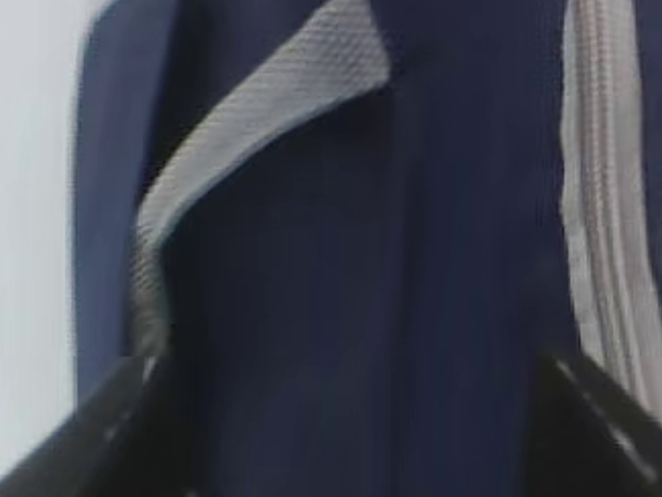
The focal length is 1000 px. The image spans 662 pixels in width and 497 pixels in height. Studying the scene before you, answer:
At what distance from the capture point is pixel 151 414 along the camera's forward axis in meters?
0.102

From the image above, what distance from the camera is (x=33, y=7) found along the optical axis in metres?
0.372

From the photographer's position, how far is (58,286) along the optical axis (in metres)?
0.369

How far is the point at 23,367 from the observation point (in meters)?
0.368

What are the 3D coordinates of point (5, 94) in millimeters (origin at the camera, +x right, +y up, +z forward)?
(-121, 57, 371)

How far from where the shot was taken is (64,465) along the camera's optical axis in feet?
0.300

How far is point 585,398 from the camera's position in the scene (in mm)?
103

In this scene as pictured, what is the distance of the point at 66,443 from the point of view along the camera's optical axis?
9.5 cm

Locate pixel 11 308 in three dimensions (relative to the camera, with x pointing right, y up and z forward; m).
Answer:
(-0.116, -0.021, 0.368)

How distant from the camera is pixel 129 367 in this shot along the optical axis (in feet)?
0.365

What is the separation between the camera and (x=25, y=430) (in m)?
0.367
